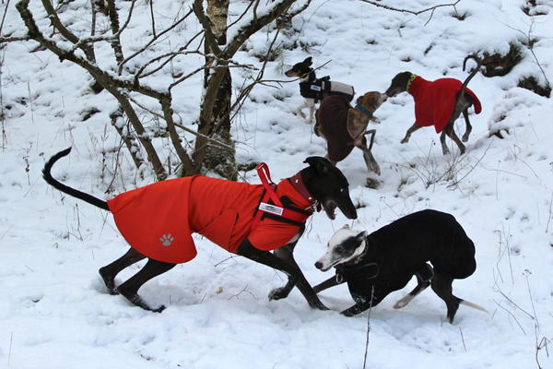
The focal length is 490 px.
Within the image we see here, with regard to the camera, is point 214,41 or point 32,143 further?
point 32,143

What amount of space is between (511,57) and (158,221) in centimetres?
850

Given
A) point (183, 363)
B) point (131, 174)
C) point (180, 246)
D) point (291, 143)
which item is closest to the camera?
point (183, 363)

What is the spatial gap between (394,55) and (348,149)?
3.82m

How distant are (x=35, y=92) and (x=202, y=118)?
14.5 ft

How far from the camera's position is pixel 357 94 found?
8.89 m

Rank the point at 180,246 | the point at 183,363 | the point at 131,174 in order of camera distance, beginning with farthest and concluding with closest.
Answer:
the point at 131,174, the point at 180,246, the point at 183,363

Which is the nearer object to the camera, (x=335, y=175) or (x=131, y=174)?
(x=335, y=175)

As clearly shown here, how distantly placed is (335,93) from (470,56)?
2.04 meters

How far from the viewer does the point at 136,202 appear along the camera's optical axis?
3459mm

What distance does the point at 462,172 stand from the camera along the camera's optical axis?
248 inches

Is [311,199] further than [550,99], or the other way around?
[550,99]

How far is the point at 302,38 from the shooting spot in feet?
32.9

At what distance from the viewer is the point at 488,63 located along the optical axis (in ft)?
31.0

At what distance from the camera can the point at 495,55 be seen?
945 centimetres

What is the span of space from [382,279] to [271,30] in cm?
743

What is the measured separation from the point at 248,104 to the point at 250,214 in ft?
16.5

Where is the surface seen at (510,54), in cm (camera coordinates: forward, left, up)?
(948, -448, 248)

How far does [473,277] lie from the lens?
14.9 feet

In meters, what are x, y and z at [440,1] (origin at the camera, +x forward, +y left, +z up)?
(11.37, -3.76, 4.21)

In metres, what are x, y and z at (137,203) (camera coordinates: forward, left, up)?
(3.46, 0.97, -0.13)

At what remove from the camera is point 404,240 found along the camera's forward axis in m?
3.72

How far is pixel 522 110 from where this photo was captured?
684 centimetres
